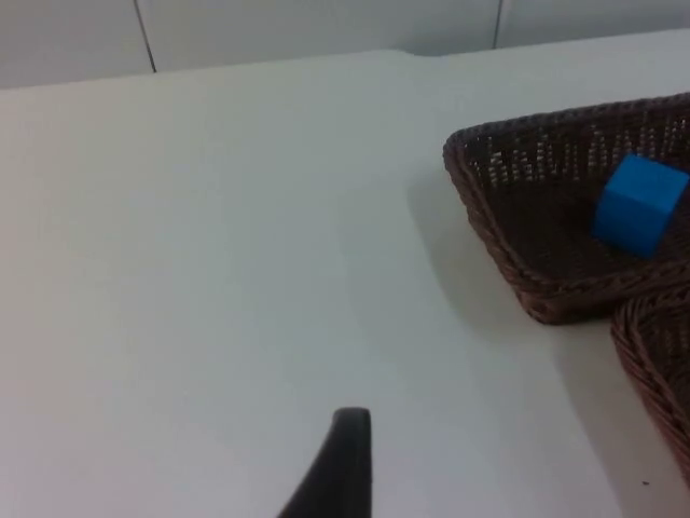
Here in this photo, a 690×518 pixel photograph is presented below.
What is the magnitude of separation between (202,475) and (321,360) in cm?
11.3

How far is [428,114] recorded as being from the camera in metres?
0.684

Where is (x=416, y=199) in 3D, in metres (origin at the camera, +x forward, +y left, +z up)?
(0.596, -0.061, 0.065)

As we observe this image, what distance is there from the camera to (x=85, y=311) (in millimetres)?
515

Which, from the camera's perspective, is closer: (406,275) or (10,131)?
(406,275)

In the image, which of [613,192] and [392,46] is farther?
[392,46]

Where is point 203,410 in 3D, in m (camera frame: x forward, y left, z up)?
(0.453, 0.100, -0.095)

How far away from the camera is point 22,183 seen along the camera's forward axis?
62.0cm

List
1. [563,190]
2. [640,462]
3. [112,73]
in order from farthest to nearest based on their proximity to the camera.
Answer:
[112,73], [563,190], [640,462]

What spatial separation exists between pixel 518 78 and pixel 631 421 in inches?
16.58

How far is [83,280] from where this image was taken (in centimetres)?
53.7

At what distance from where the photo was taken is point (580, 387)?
0.458 meters

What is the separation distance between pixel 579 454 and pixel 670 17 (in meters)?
0.632

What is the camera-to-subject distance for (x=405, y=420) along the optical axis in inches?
17.48

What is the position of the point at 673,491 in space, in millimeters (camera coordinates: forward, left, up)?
(407, -198, -135)

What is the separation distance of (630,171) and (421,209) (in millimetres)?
171

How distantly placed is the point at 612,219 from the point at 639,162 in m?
0.050

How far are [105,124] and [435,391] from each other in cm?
44.7

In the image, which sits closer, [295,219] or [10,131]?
[295,219]

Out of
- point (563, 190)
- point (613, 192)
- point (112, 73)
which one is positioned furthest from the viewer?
point (112, 73)

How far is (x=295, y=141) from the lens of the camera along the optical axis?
657 millimetres

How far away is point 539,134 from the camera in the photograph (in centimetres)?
55.5

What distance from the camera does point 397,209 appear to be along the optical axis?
586 mm
